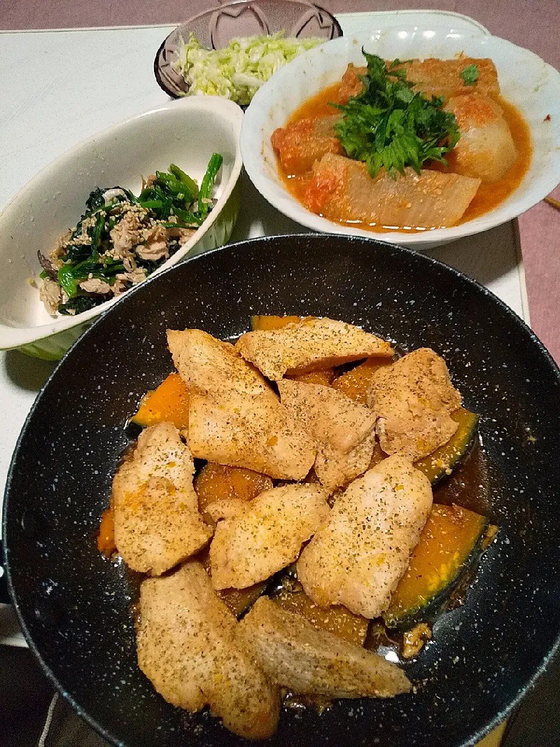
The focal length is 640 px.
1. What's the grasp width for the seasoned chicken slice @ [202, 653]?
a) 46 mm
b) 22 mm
a
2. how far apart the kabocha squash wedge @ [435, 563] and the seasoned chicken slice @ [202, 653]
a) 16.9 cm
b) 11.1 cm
b
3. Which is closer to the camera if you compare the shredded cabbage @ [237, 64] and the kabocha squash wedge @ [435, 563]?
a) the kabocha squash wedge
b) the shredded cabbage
a
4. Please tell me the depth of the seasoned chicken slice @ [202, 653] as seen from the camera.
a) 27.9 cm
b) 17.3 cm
a
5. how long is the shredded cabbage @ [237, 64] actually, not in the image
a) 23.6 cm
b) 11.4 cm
b
